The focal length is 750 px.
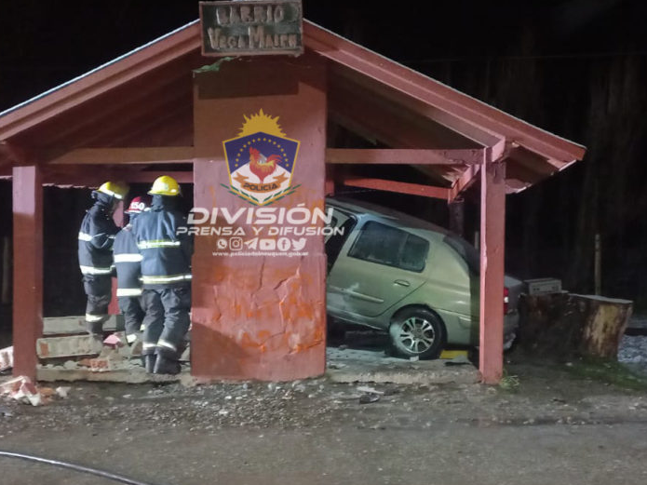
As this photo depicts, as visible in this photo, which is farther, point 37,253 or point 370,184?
point 370,184

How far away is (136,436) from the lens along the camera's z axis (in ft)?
19.2

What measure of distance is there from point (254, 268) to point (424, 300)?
2.61m

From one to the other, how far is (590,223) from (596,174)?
4.20 feet

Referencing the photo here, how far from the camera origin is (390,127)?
345 inches

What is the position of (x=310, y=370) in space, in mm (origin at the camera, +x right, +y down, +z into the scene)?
(-132, 1271, 7473)

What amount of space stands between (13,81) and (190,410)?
1586cm

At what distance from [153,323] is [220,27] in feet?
9.90

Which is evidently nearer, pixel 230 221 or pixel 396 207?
pixel 230 221

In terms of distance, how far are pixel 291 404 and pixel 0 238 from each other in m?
14.3

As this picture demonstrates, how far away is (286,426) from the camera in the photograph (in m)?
6.18

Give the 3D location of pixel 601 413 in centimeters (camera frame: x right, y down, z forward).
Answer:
(241, 149, 669)

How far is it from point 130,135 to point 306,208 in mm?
2322

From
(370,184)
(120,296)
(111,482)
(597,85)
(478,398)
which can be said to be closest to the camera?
(111,482)

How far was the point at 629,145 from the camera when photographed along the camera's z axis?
19616 millimetres

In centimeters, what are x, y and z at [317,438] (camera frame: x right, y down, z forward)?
(-5, 153, 584)

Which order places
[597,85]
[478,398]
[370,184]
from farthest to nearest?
[597,85], [370,184], [478,398]

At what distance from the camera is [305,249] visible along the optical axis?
24.4ft

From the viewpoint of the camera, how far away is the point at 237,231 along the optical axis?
7.44 m

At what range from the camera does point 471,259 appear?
9.56 m

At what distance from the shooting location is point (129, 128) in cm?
813

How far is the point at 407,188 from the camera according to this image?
1046cm

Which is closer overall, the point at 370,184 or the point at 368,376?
the point at 368,376
